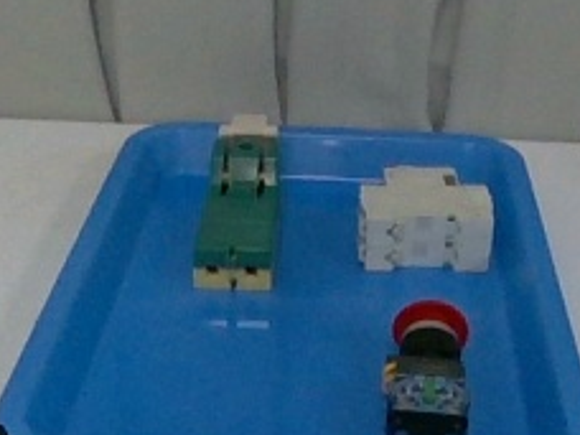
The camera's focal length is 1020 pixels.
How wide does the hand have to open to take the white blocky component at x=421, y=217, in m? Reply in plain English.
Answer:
A grasp on the white blocky component at x=421, y=217 requires a jaw opening of about 0.076 m.
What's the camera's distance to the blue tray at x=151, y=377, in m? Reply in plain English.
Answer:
Relative to the camera, the blue tray at x=151, y=377 sits at a depth of 0.511 m.
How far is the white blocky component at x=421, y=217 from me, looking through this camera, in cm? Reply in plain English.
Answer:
From where the picture was taken, the white blocky component at x=421, y=217 is about 58.0 cm away.
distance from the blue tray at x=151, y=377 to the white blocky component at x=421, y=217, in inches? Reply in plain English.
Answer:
Taking depth into account, the blue tray at x=151, y=377 and the white blocky component at x=421, y=217 are 7.0 in apart.
